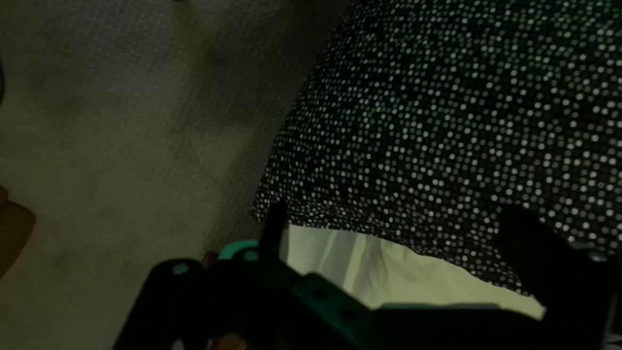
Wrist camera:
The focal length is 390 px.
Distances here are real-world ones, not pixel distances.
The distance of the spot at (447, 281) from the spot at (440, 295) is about 0.022 m.
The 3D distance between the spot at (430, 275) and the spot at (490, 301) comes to 0.094 m.
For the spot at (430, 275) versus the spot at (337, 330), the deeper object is the spot at (430, 275).
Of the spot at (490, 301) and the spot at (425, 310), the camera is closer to the spot at (425, 310).
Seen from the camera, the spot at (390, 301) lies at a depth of 0.533 m.
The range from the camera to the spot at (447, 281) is 0.525 m.
